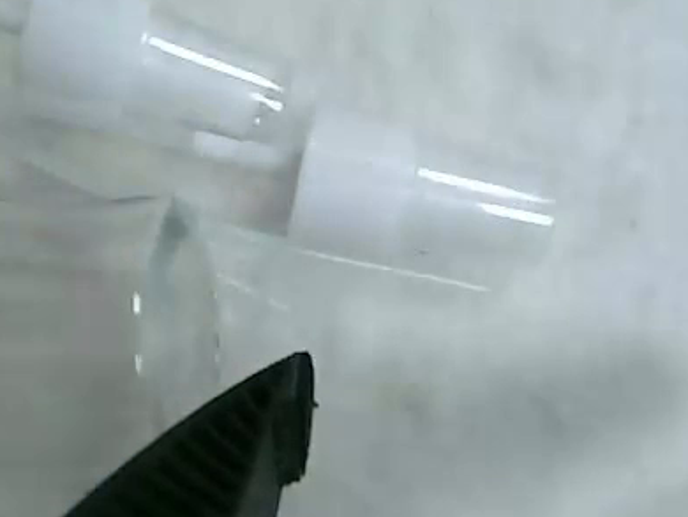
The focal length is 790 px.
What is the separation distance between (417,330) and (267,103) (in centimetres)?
4.9

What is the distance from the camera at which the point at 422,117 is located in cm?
14.3

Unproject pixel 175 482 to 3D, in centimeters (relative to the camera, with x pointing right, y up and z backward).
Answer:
(-2.1, -2.8, -10.0)

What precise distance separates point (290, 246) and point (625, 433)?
0.07 m

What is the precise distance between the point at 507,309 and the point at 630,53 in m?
0.05

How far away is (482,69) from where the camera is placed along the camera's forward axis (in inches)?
5.66

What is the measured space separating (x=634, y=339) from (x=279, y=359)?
6.2 centimetres

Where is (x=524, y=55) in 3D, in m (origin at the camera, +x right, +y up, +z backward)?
(0.033, 0.037, -0.144)

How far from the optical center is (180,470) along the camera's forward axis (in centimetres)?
10.2

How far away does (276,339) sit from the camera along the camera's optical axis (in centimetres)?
14.0

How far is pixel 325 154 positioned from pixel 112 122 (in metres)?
0.04

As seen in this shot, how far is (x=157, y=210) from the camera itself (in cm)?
14.2

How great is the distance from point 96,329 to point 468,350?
6.6 centimetres

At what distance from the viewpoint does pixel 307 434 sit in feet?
0.41

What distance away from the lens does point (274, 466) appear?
116 millimetres

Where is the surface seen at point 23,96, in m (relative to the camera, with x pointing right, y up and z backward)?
(-0.057, 0.029, -0.145)

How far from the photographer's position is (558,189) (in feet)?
0.46

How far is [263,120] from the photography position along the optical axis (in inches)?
5.65
